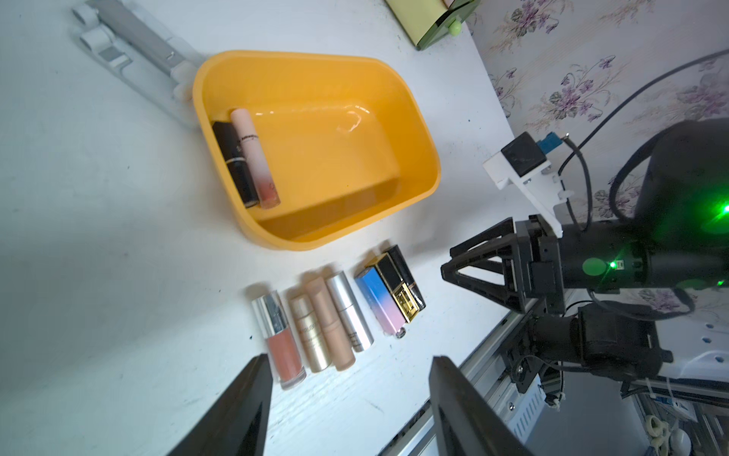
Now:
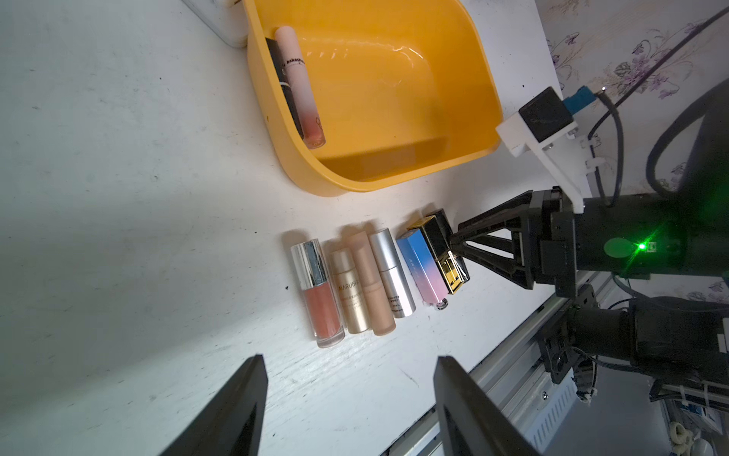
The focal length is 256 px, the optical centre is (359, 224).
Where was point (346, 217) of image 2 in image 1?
[305, 264]
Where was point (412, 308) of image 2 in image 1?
[371, 341]
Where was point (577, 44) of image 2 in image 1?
[516, 78]
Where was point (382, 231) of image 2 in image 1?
[338, 274]
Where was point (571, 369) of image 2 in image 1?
[536, 378]
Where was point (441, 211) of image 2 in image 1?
[395, 247]
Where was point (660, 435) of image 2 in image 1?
[635, 430]
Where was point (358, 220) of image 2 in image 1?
[317, 265]
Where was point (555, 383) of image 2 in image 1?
[521, 393]
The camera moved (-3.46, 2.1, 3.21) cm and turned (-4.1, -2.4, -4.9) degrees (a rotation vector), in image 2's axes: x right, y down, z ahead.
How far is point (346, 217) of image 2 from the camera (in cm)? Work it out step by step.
Match in image 1: (305, 264)
Lens distortion: small
With the camera's turn undone = (305, 264) rotated by (4.1, 2.4, 4.9) degrees = (314, 241)
Parallax in x = 314 - 346 = -32 px
Pixels from centre = 314 - 359 = -45 px
Depth = (focal length * move right - pixels from centre * move ahead) / parallax = (256 * (-3.46) - (-45) * 3.21) / (-32) = (-885.76 - (-144.45)) / (-32) = -741.31 / (-32) = 23.2 cm
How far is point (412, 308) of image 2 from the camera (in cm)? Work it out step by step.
Match in image 1: (371, 341)
Lens distortion: small, but non-square pixels can throw off triangulation
Depth by eye: about 23.0 cm
